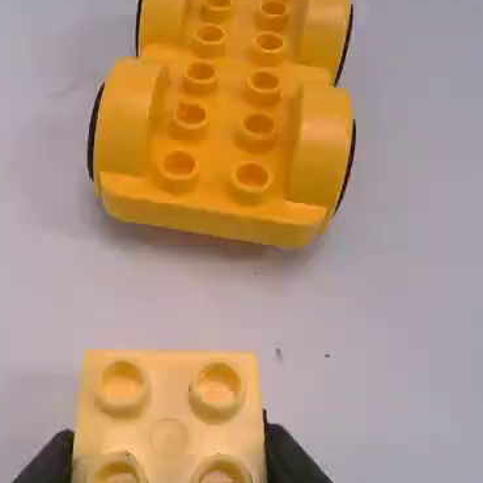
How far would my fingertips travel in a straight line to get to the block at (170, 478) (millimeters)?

around 11 mm

